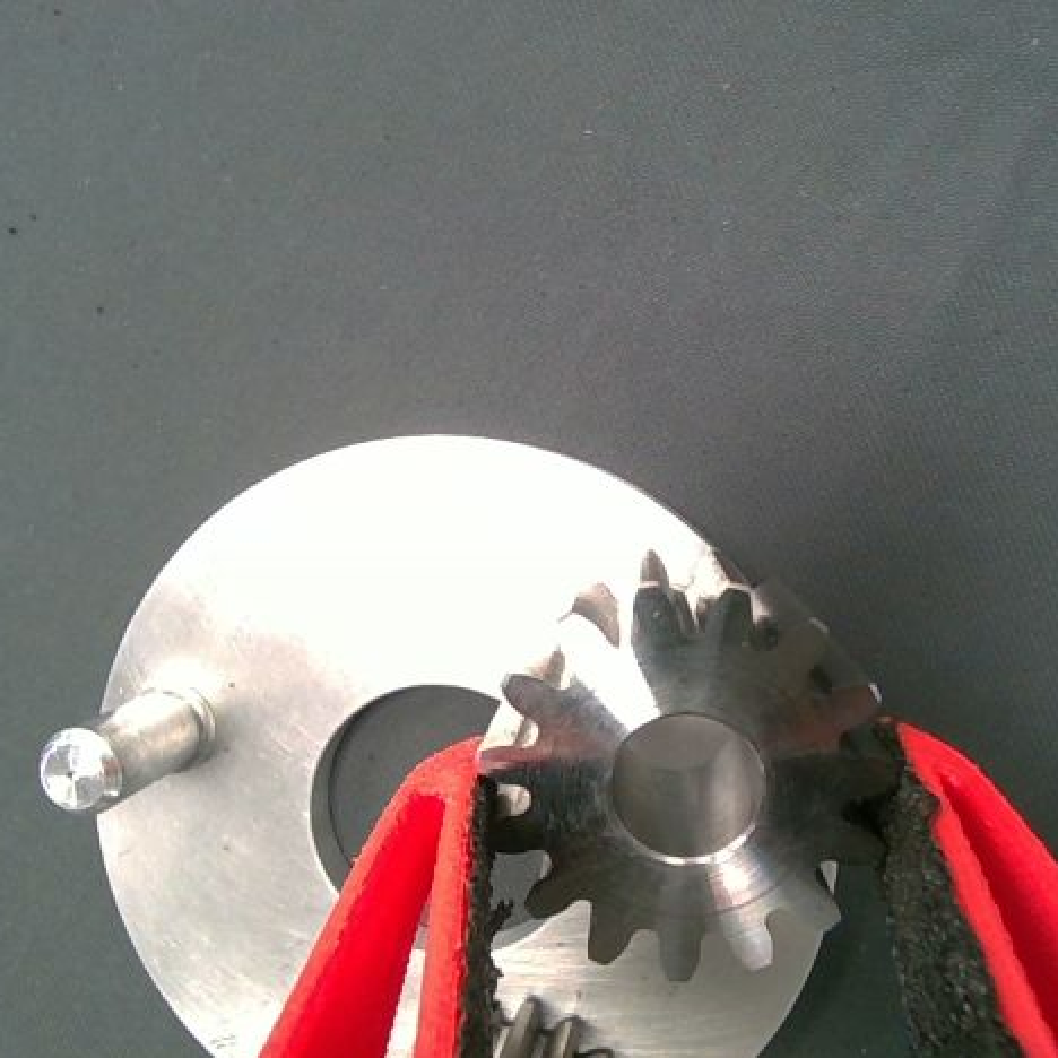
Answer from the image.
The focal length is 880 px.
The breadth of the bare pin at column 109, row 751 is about 13 mm.
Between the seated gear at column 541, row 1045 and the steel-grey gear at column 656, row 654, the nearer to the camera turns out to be the steel-grey gear.
